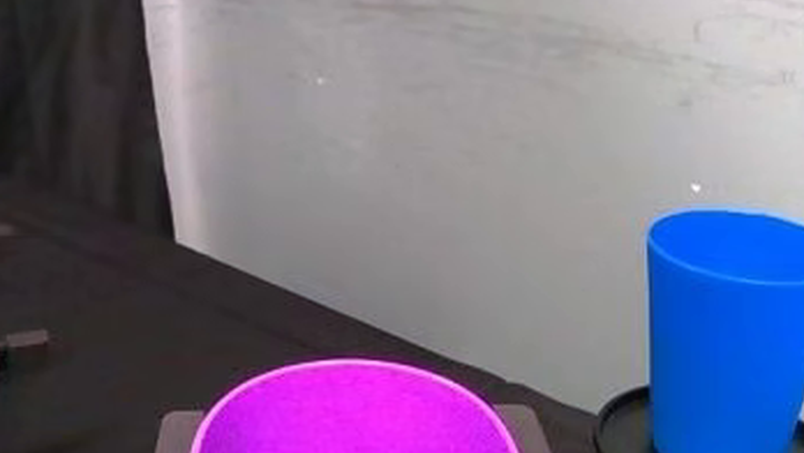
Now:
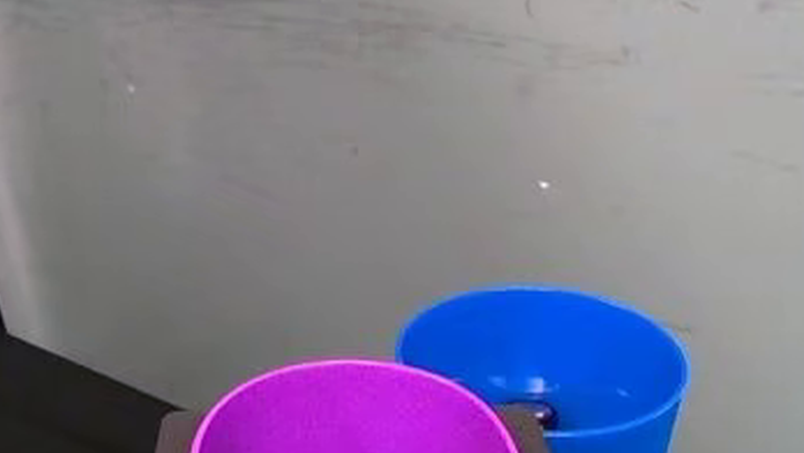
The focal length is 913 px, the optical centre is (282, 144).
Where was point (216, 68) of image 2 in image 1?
[401, 67]
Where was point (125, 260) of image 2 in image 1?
[295, 232]
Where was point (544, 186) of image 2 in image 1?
[695, 188]
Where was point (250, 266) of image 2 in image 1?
[413, 245]
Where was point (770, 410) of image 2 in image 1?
out of view
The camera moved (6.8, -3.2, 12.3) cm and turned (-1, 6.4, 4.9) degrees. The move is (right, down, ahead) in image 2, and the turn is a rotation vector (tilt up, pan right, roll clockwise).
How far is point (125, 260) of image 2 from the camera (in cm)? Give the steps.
Match in image 1: (295, 232)
Lens distortion: small
With the camera's turn undone = (295, 232) rotated by (1, -6.4, -4.9) degrees = (200, 219)
Parallax in x = 200 - 125 = 75 px
Pixels from centre = 200 - 282 = -82 px
Depth = (focal length * move right - pixels from centre * move ahead) / parallax = (913 * 6.8 - (-82) * 12.3) / 75 = (6208.4 - (-1008.6)) / 75 = 7217 / 75 = 96.2 cm
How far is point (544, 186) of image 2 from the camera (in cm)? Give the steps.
Match in image 1: (695, 188)
Lens distortion: small
With the camera's turn undone = (695, 188) rotated by (1, -6.4, -4.9) degrees = (579, 141)
Parallax in y = 141 - 186 = -45 px
Pixels from centre = 141 - 144 = -3 px
Depth = (focal length * move down - pixels from centre * move ahead) / parallax = (913 * (-3.2) - (-3) * 12.3) / (-45) = (-2921.6 - (-36.9)) / (-45) = -2884.7 / (-45) = 64.1 cm
